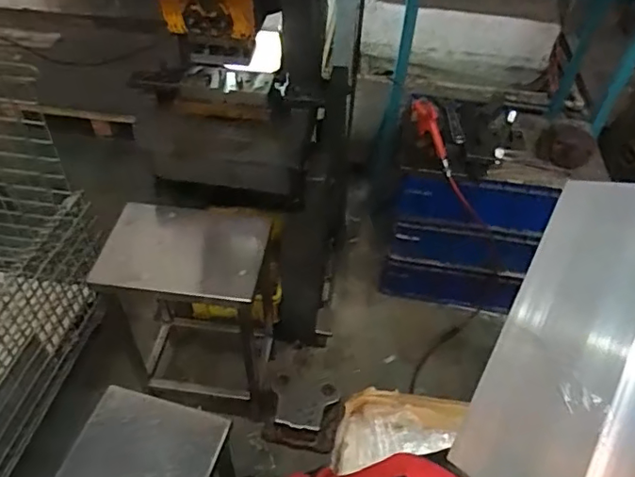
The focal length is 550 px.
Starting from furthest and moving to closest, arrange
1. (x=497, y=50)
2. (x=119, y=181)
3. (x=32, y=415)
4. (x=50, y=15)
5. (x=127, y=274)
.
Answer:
(x=50, y=15) → (x=497, y=50) → (x=119, y=181) → (x=32, y=415) → (x=127, y=274)

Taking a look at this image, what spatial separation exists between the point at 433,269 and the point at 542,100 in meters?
0.989

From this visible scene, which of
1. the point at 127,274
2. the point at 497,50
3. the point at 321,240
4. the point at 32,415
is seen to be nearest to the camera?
the point at 127,274

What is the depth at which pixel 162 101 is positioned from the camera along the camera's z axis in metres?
1.129

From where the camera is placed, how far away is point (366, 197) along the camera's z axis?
197.0cm

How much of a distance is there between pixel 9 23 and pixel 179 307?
174.4 cm

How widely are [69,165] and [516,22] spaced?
158.8 centimetres

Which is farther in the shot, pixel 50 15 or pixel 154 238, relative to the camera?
pixel 50 15

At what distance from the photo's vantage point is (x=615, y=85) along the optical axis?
1.419m

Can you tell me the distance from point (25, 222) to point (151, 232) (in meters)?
0.483

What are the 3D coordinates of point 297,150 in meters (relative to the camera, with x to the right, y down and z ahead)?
(-0.042, -0.182, 1.127)

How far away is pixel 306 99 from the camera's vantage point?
111.9 cm

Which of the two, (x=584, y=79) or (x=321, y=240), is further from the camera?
(x=584, y=79)

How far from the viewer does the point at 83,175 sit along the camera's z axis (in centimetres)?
170.3

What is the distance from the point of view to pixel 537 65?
2.150m

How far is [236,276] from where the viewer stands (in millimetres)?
1069

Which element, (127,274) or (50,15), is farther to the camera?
(50,15)

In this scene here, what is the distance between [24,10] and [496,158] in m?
2.146

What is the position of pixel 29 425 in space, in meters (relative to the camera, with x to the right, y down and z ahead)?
(-0.626, 0.407, 1.188)

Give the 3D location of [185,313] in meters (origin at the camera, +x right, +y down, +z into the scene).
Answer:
(-0.364, 0.206, 1.502)

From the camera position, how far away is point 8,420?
1123mm

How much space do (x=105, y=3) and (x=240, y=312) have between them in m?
1.601

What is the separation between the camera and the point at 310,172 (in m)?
1.327
